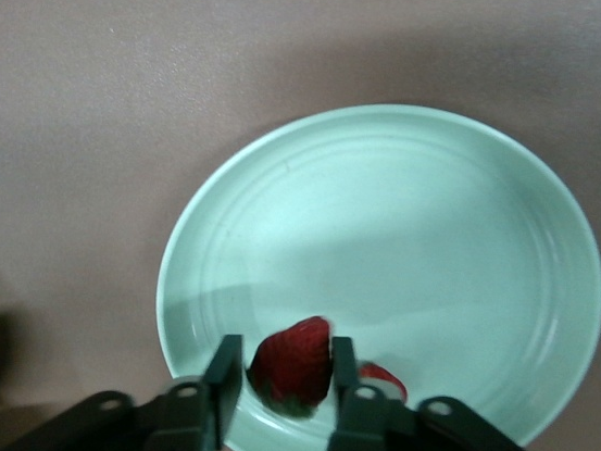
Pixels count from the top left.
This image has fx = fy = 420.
### What's the 3D distance the carried berry seen at x=291, y=364 to the point at x=272, y=210? A rough figure will do. Don't use digits.
eight centimetres

### the camera and the carried berry seen at x=291, y=364 more than 8.6 centimetres apart? (yes/no)
yes

### What's the camera's distance to the point at x=440, y=310? A rough figure will do. Don't use digits.
twenty-one centimetres

### What's the camera's distance to the point at x=53, y=27? A rough figure will do. Don't use digits.
eighteen centimetres

